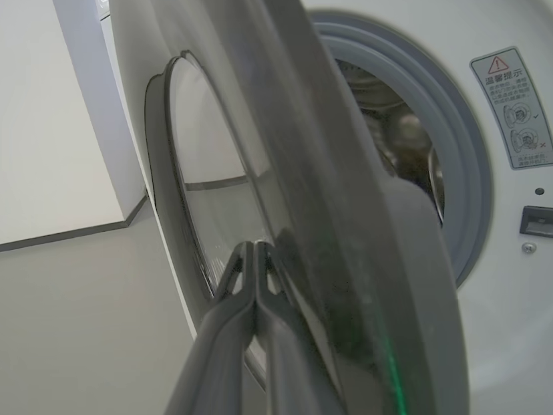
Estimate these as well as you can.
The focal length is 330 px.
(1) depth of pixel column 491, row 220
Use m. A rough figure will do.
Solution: About 0.26 meters.
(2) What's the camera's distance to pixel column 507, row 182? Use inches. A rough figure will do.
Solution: I'd estimate 9 inches.
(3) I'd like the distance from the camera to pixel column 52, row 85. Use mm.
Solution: 1117 millimeters.
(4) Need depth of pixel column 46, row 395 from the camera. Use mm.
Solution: Roughly 669 millimeters from the viewpoint.
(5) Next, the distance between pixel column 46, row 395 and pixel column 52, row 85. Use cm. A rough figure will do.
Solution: I get 103 centimeters.
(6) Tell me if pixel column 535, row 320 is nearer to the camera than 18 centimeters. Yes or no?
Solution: no
